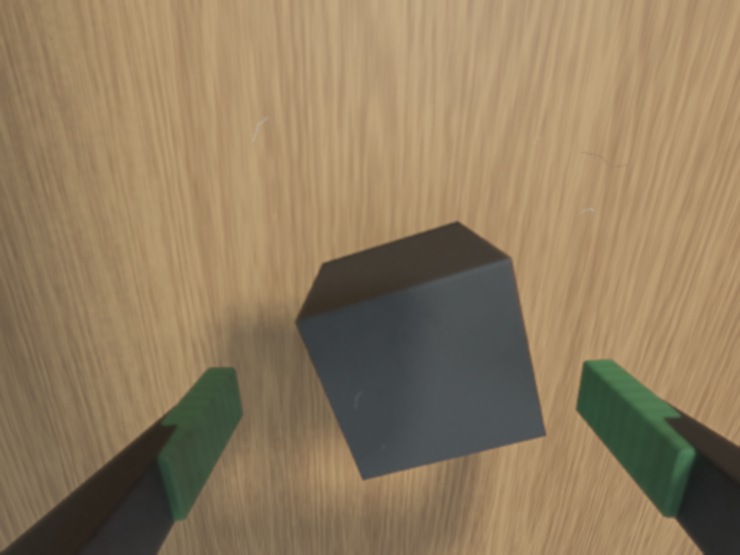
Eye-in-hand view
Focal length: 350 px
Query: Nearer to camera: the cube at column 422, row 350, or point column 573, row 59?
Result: cube at column 422, row 350
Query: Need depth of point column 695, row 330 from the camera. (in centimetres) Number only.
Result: 12.3
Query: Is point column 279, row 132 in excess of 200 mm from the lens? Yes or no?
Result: no
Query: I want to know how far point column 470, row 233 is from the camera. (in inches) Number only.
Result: 3.6
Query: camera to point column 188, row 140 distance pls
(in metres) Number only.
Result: 0.103
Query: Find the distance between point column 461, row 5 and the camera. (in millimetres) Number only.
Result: 93
